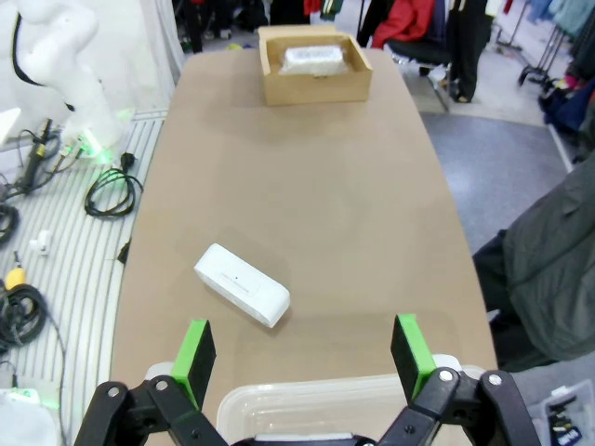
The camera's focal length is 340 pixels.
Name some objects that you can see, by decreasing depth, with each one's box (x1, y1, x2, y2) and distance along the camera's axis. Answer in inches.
clothes rack: [518, 25, 566, 88], 99.6 in
red jacket: [372, 0, 434, 48], 74.0 in
black chair: [385, 40, 451, 112], 73.6 in
white plastic package: [279, 45, 348, 76], 29.9 in
brown cardboard box: [258, 26, 372, 106], 28.4 in
white rectangular box: [194, 243, 290, 328], 17.0 in
clear plastic container: [217, 374, 470, 446], 16.5 in

